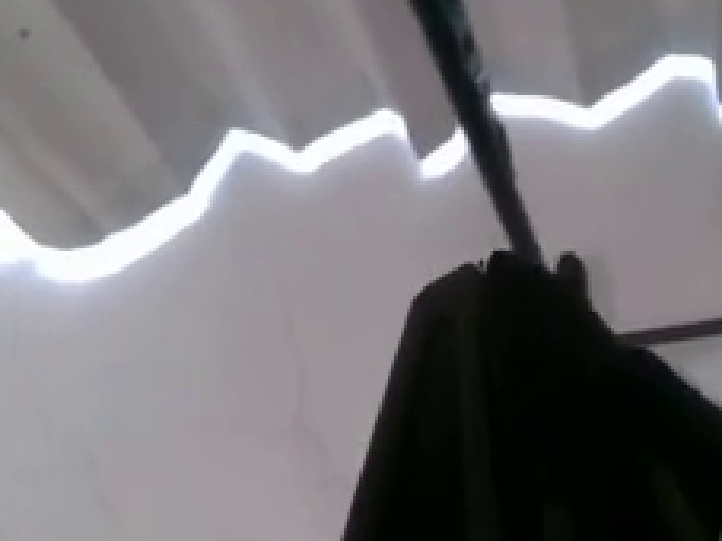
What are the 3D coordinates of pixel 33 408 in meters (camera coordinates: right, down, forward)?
(-0.456, 0.197, 1.460)

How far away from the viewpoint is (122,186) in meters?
1.52

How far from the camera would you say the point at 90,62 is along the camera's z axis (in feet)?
4.50

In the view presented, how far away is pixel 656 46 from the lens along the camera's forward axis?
142.9 cm

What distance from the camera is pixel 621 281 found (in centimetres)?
128.7

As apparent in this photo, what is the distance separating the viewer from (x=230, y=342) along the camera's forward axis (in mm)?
1413

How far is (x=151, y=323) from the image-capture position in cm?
146.9

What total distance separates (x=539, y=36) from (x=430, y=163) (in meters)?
0.22

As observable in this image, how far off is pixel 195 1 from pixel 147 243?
36.3 cm

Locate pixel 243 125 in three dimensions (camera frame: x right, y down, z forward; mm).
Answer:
(-172, -210, 1561)

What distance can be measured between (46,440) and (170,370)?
197 millimetres

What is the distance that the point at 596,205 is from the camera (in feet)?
4.43

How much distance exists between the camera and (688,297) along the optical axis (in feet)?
4.10

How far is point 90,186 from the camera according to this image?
4.891 feet

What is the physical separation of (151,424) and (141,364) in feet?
0.31

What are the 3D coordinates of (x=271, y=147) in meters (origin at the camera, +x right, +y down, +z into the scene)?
(-0.128, -0.175, 1.542)

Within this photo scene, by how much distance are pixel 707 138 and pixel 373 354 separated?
0.52 metres
